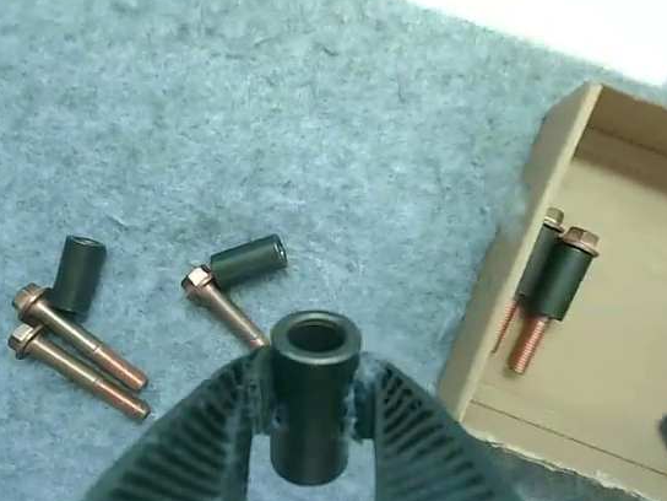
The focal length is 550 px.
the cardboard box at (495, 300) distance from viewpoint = 23 cm
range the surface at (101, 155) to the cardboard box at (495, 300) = 20 cm
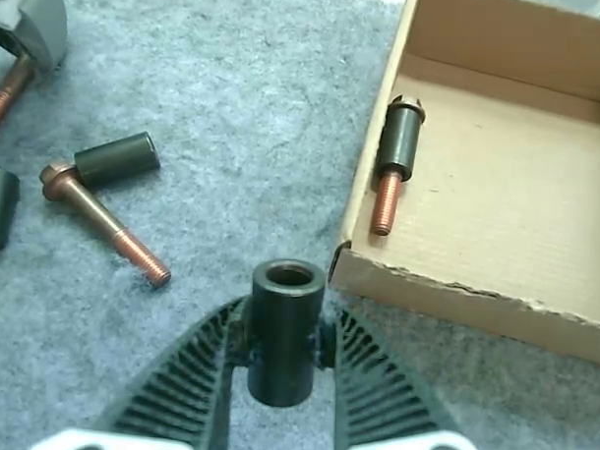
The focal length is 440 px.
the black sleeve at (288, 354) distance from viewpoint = 12 cm
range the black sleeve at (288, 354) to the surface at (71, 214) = 14 cm
